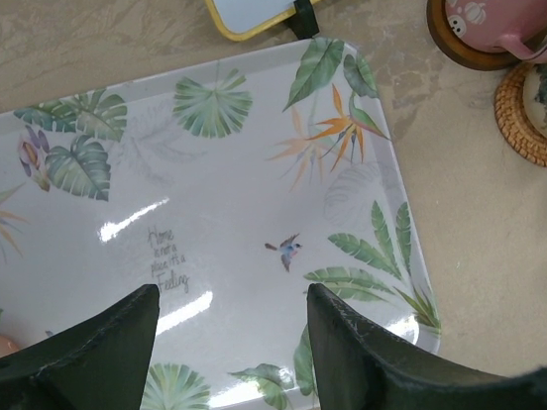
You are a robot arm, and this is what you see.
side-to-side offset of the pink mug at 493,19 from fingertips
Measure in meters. 0.200 meters to the right.
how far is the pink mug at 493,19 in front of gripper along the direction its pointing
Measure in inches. Approximately 9.6 inches.
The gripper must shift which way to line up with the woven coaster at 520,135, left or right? Right.
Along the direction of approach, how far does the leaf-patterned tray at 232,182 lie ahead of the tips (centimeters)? Approximately 17.9 centimeters.
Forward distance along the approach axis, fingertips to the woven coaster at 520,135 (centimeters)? Approximately 21.0 centimeters.
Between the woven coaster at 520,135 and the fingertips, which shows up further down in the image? The fingertips.
